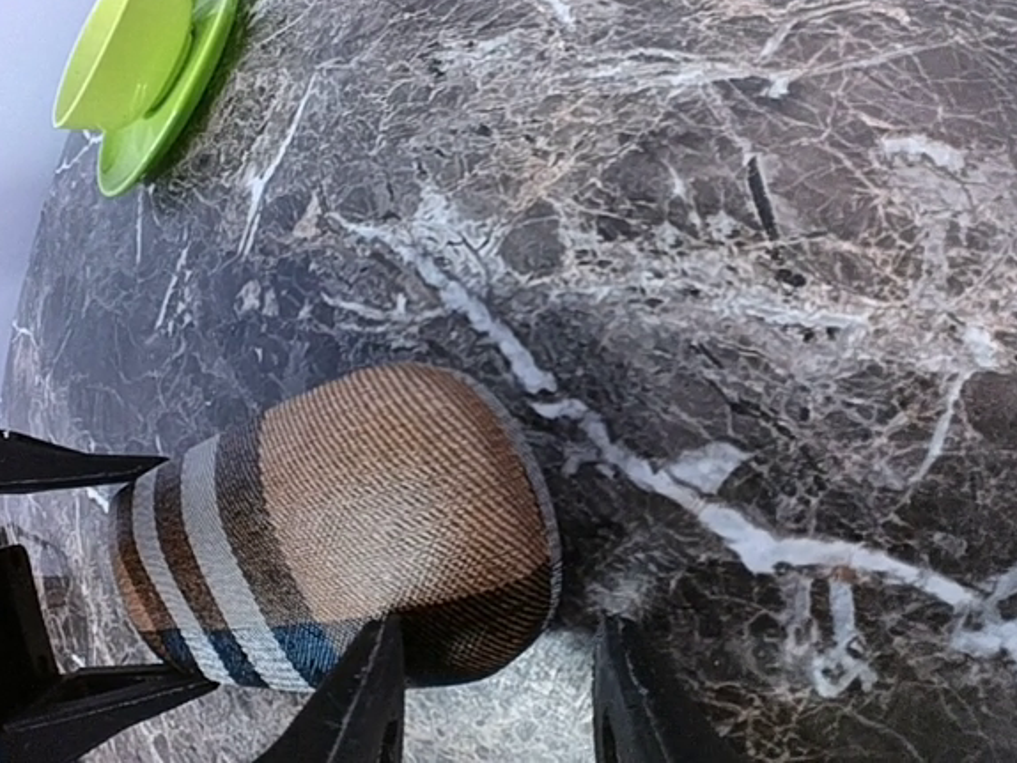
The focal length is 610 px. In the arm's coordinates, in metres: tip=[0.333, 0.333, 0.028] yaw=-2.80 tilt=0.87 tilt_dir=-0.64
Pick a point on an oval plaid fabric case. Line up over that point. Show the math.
Oval plaid fabric case: at (385, 493)
Spot straight below the gripper: (499, 647)
Offset right in the image ≈ -0.010 m
Offset up in the image ≈ 0.027 m
Image right, in the arm's axes = (cos(yaw), sin(yaw)) = (cos(-2.80), sin(-2.80)) = (-0.942, -0.335)
Image up, in the arm's axes = (-sin(yaw), cos(yaw)) = (0.335, -0.942)
Move = offset right · image right + offset up · image up = -0.010 · (-0.942, -0.335) + 0.027 · (0.335, -0.942) = (0.018, -0.022) m
New position = tip + move = (0.333, 0.333) + (0.018, -0.022) = (0.351, 0.311) m
Length of the move = √(0.018² + (-0.022)²) = 0.028 m
Lined up already (within 0.02 m)? 0.028 ≥ 0.02, so no
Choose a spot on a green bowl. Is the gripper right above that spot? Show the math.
Green bowl: at (130, 53)
Spot straight below the gripper: (499, 647)
Offset right in the image ≈ -0.201 m
Offset up in the image ≈ 0.222 m
Image right, in the arm's axes = (cos(yaw), sin(yaw)) = (cos(-2.80), sin(-2.80)) = (-0.942, -0.335)
Image up, in the arm's axes = (-sin(yaw), cos(yaw)) = (0.335, -0.942)
Move = offset right · image right + offset up · image up = -0.201 · (-0.942, -0.335) + 0.222 · (0.335, -0.942) = (0.264, -0.142) m
New position = tip + move = (0.333, 0.333) + (0.264, -0.142) = (0.597, 0.191) m
Length of the move = √(0.264² + (-0.142)²) = 0.300 m
Lined up (within 0.02 m)? 0.300 ≥ 0.02, so no
